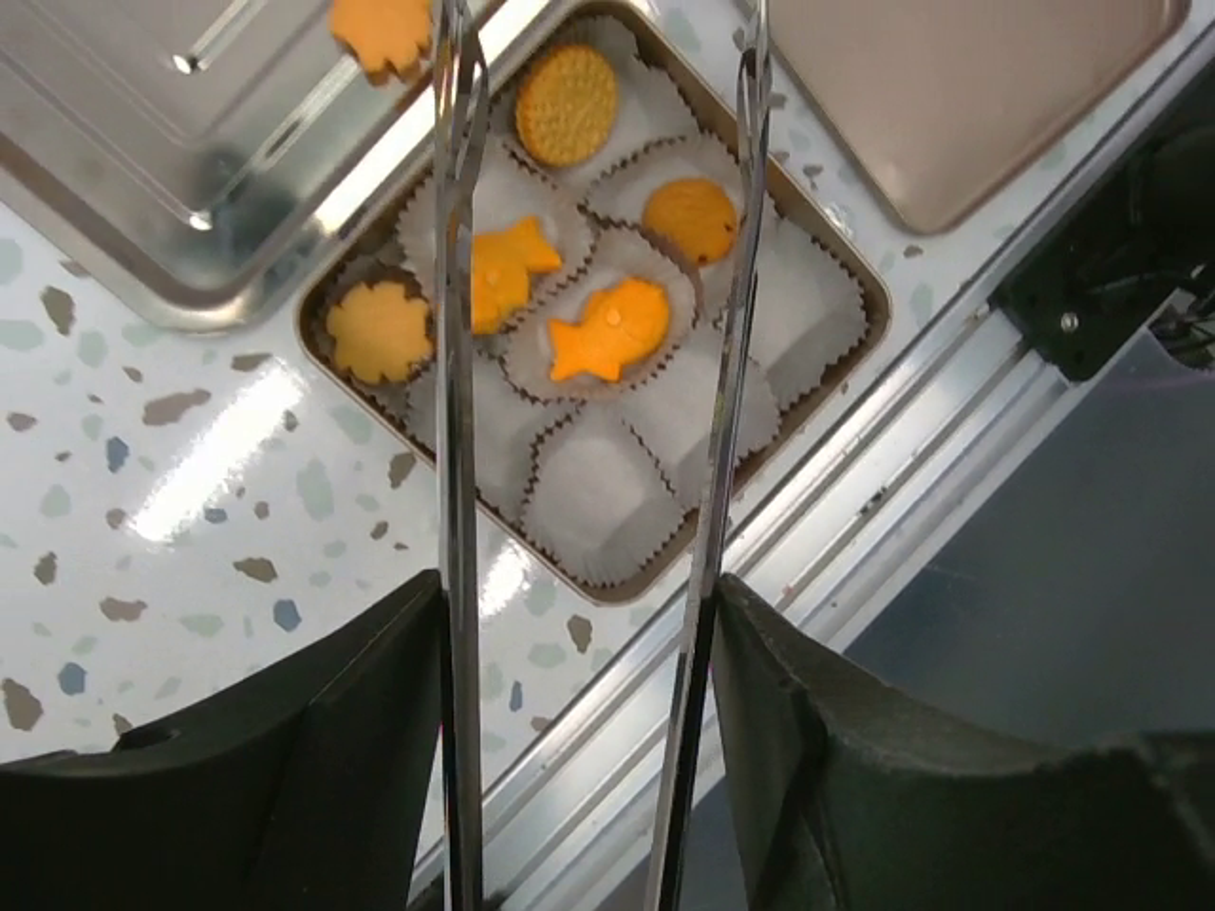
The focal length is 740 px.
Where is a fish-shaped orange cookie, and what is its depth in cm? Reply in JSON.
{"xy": [627, 317], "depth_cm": 33.3}
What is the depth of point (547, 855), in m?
0.389
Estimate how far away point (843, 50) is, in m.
0.345
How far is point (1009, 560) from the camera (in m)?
0.398
